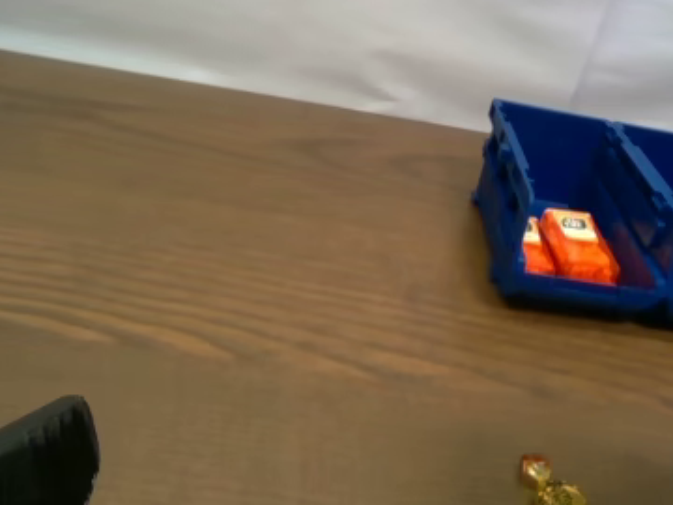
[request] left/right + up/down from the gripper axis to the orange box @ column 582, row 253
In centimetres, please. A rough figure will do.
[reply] Right 12 cm, then down 13 cm.
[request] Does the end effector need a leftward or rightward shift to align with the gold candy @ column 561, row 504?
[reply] Right.
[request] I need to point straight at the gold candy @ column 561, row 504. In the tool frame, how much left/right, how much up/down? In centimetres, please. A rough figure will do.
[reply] Right 7 cm, then down 16 cm.
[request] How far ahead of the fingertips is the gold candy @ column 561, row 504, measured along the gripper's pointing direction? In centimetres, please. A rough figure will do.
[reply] 11 cm.
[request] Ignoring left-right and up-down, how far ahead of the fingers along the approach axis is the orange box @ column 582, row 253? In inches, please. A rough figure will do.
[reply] 11 in.
